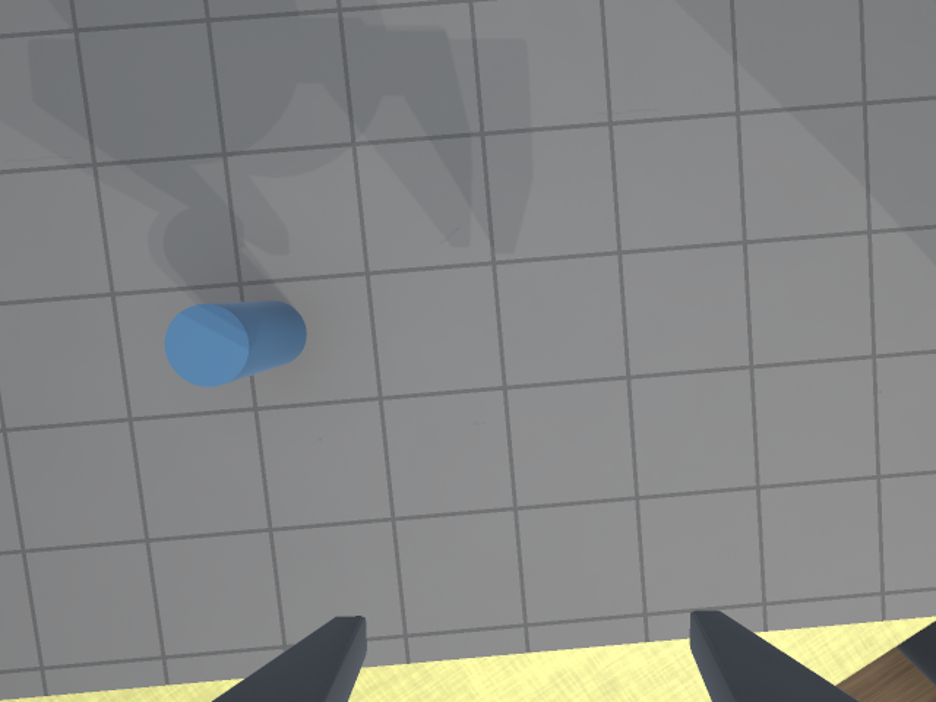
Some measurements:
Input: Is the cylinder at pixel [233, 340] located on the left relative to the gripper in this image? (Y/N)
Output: Y
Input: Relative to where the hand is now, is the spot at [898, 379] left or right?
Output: right
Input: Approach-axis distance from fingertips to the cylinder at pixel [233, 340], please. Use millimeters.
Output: roughly 82 mm
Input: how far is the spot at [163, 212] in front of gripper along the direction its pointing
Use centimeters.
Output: roughly 13.8 cm
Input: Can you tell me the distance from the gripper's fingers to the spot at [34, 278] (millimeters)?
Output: roughly 238 mm
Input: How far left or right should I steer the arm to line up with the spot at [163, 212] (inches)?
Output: left by 5.3 in
